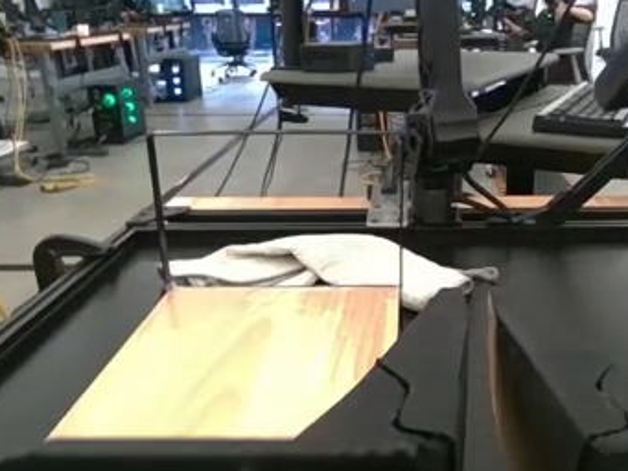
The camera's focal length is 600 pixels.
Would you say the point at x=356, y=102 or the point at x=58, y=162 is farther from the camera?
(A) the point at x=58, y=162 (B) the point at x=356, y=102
(A)
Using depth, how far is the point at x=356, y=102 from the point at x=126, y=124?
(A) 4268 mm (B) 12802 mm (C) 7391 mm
(A)
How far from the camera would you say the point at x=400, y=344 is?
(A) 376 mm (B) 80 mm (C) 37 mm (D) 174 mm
(B)
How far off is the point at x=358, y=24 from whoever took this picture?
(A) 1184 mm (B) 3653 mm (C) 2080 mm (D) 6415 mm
(A)
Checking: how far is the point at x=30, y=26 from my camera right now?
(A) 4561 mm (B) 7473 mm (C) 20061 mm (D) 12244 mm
(A)
